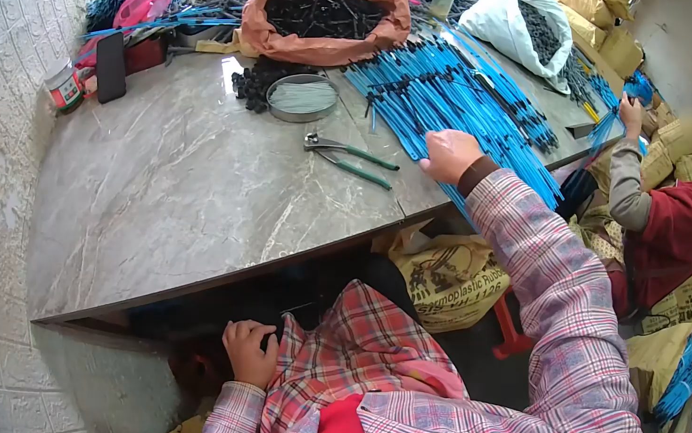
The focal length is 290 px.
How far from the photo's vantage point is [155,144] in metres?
0.43

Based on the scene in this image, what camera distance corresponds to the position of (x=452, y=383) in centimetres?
39.8

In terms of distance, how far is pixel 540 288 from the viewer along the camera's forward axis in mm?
272

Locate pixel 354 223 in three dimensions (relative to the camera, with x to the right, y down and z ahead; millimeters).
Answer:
(12, 10, 421)

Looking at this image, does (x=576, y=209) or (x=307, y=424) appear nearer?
(x=307, y=424)

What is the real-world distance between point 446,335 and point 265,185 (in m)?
1.05

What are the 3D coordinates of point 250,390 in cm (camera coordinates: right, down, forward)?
(-15.0, 27.4, 37.7)

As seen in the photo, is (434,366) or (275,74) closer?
(434,366)

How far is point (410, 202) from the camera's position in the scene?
45.2 cm

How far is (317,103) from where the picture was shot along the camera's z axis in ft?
1.62

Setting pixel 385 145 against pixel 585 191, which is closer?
pixel 385 145

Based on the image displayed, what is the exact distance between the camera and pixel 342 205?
431 mm

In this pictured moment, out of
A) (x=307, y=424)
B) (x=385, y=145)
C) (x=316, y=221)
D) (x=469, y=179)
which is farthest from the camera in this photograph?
(x=385, y=145)

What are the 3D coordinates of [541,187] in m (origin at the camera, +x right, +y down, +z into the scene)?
(0.389, -0.053, 0.478)

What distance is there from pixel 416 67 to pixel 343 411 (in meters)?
0.63

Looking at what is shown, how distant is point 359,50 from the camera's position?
557mm

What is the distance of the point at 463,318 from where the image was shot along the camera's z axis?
2.793ft

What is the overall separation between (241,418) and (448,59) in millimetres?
792

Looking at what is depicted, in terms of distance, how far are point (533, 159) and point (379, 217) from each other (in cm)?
36.3

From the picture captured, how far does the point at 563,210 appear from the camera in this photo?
0.85m

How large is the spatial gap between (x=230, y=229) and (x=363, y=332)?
30.6 centimetres

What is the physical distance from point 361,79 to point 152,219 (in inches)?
18.65

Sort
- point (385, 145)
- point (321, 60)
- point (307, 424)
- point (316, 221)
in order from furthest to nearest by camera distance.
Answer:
1. point (321, 60)
2. point (385, 145)
3. point (316, 221)
4. point (307, 424)
